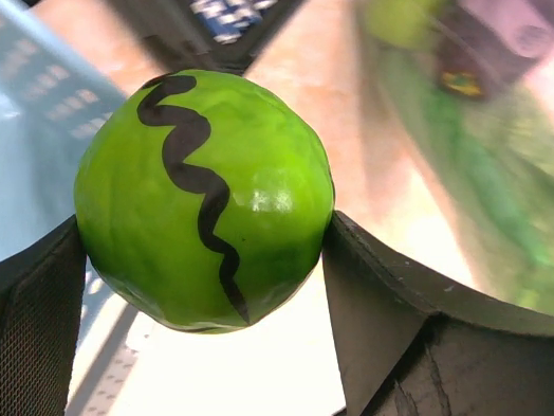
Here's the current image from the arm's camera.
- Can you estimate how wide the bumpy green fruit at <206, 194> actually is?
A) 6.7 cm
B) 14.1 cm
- A)
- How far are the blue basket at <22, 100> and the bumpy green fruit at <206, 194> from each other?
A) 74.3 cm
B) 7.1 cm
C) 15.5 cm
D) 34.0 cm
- C)
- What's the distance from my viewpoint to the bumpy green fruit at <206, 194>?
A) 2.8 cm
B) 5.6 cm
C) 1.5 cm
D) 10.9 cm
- D)
